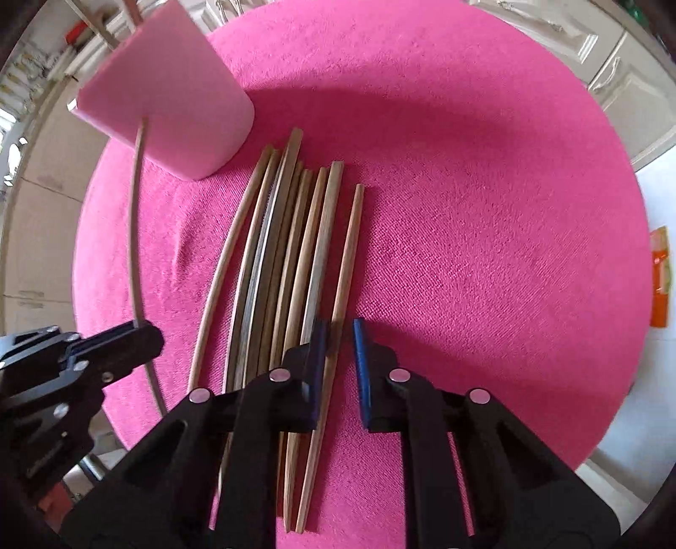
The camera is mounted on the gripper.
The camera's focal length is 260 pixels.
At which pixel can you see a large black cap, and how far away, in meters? no large black cap visible
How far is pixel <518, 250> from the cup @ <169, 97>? 0.202 metres
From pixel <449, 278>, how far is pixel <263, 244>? 0.102 metres
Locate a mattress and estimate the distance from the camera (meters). not found
